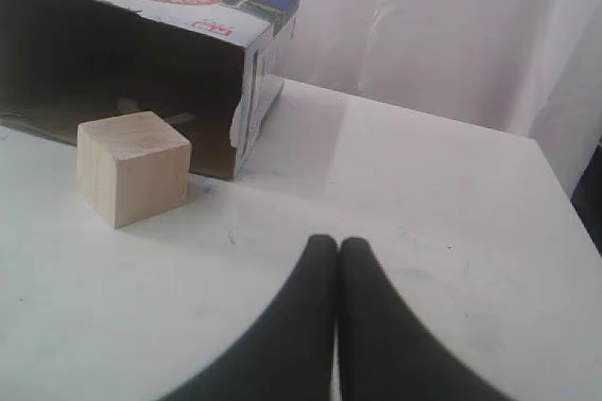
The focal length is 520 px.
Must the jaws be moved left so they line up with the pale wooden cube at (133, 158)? Yes
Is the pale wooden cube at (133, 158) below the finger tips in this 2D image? No
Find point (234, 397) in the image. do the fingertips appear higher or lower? Higher
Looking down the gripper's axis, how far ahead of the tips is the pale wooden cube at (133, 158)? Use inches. 9.8 in
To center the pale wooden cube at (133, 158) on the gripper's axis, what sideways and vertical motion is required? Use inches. 5.7 in left and 2.9 in down
